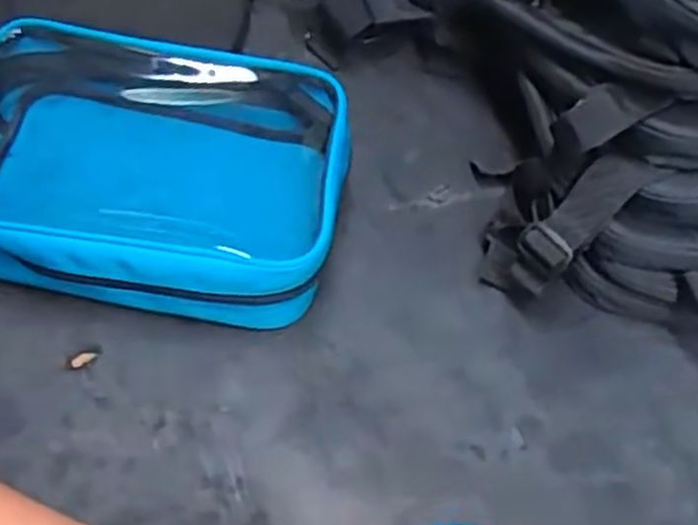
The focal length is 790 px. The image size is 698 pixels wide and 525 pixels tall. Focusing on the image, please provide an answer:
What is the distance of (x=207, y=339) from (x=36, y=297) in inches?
4.66

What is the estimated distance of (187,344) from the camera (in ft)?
1.638

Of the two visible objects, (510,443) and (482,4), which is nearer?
(510,443)

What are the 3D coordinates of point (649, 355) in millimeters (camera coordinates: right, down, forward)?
(193, 60, 516)

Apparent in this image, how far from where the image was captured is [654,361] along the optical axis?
51.3 cm

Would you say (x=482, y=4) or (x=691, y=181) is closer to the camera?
(x=691, y=181)

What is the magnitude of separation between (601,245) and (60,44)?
1.249 feet

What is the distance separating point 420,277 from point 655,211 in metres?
0.152

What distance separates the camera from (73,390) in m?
0.476

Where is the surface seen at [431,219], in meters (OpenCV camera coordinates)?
(0.059, -0.031, 0.574)

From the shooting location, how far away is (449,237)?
22.14 inches

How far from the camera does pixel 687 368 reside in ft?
1.683

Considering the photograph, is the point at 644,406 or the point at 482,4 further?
the point at 482,4

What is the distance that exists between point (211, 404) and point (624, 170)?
0.287 meters

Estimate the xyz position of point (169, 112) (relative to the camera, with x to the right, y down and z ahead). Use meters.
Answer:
(-0.130, -0.108, 0.569)

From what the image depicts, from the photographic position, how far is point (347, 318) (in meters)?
0.517

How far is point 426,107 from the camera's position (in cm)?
64.6

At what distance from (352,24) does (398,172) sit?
122 millimetres

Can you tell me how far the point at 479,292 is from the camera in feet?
1.753

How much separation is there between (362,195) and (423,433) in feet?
0.619

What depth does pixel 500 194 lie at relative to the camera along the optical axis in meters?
0.584
